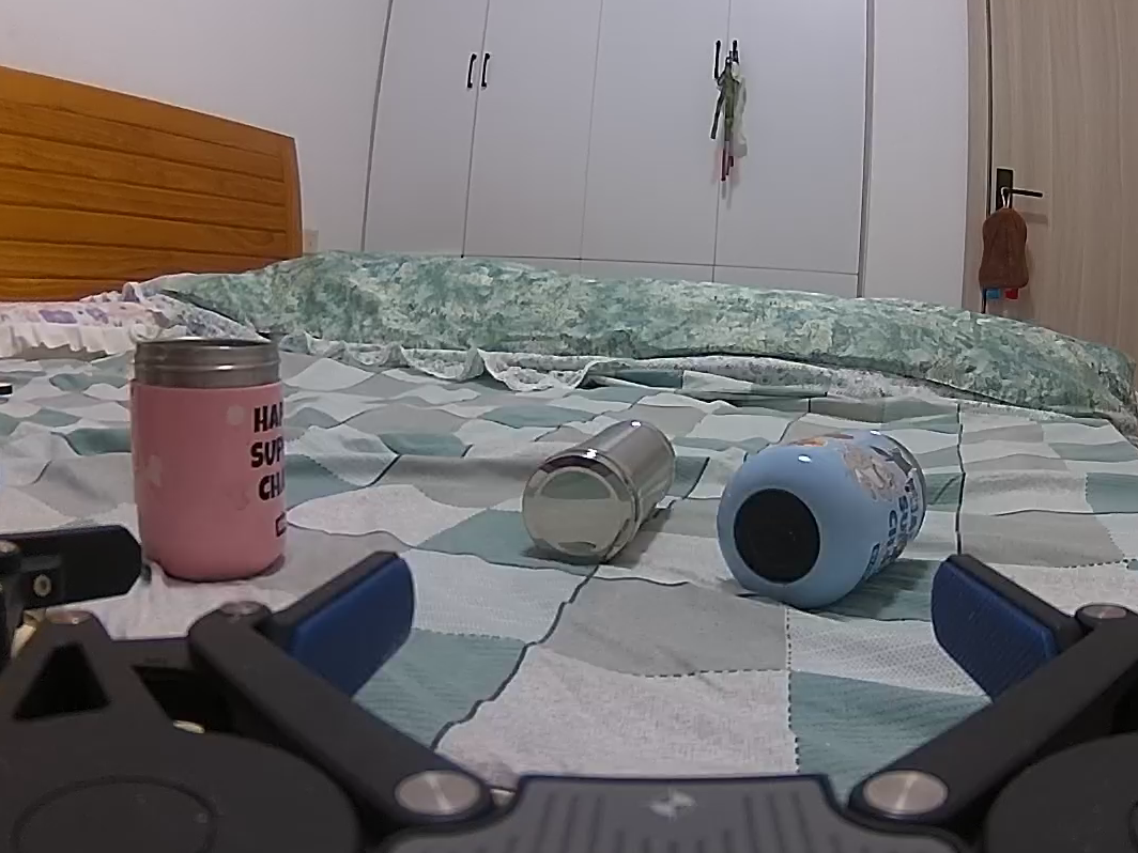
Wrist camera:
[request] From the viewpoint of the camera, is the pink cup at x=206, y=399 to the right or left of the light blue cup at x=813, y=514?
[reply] Left
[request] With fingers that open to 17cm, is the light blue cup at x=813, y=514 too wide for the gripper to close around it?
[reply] No
